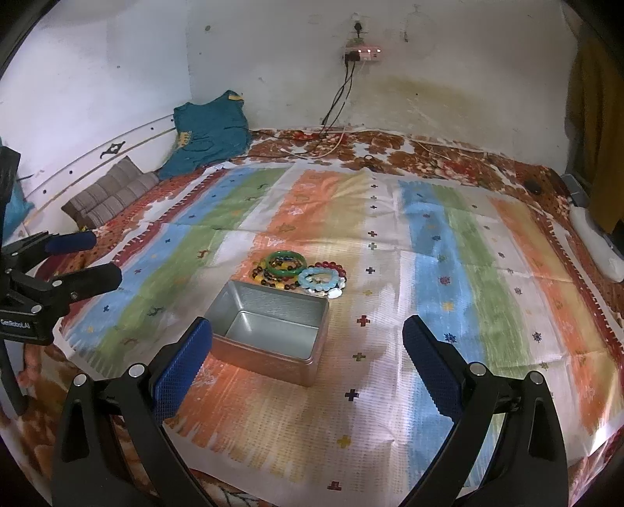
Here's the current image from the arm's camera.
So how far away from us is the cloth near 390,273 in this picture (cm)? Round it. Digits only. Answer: 40
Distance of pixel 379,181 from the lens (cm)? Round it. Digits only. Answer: 69
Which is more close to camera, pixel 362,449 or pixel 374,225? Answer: pixel 362,449
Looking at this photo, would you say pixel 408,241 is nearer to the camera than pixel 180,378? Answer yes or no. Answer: no
